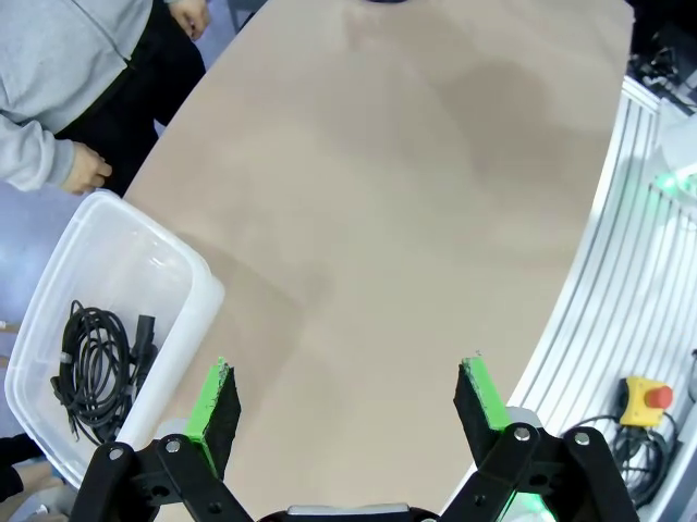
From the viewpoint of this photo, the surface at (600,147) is 18 in away.
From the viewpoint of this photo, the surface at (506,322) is 18 in away.
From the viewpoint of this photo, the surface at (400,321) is 18 in away.
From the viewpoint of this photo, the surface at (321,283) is 19 in away.
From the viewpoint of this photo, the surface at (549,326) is 23 in away.
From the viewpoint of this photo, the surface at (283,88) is 21 in away.
